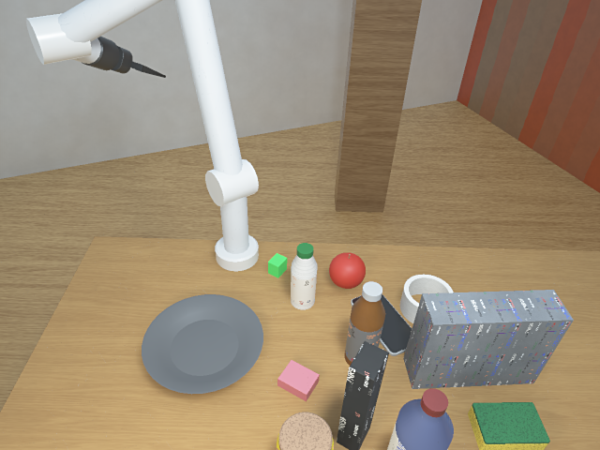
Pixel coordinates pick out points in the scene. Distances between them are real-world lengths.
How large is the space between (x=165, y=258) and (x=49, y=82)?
1.973 metres

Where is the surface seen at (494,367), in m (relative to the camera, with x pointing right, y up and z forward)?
(0.313, -0.228, 0.748)

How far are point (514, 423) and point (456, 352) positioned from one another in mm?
133

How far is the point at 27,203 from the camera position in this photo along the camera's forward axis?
2.489m

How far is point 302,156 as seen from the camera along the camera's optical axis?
2.954m

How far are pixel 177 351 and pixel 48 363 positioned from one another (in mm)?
216

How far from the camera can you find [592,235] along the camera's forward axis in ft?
7.961

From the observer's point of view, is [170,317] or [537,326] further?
[170,317]

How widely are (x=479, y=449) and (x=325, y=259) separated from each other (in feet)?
1.511

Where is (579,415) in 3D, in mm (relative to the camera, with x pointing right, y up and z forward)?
(449, -306, 747)

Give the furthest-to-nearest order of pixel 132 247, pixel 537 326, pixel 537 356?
1. pixel 132 247
2. pixel 537 356
3. pixel 537 326

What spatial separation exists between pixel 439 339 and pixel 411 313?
18.1cm

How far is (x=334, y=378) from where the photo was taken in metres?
0.786

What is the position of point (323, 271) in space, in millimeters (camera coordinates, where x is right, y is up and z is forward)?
(50, -98, 982)

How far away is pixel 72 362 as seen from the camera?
0.794m

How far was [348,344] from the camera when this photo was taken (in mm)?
784

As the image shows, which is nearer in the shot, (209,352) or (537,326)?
(537,326)

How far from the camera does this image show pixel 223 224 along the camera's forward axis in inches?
36.46

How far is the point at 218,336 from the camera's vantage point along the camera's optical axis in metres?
0.841

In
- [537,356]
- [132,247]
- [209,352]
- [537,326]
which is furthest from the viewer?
[132,247]

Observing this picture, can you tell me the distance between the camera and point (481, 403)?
2.371 ft

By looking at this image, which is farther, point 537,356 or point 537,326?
point 537,356

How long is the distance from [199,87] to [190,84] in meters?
2.127
